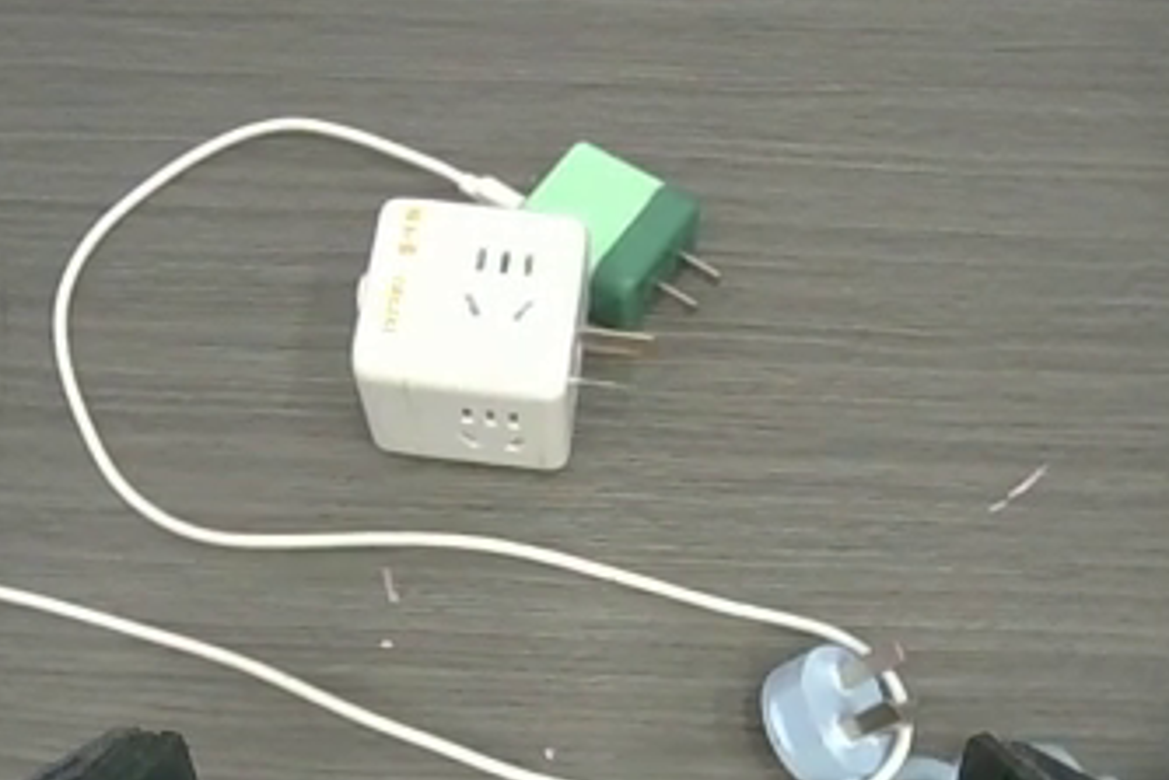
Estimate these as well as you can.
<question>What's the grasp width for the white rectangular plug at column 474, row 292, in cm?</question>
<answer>6 cm</answer>
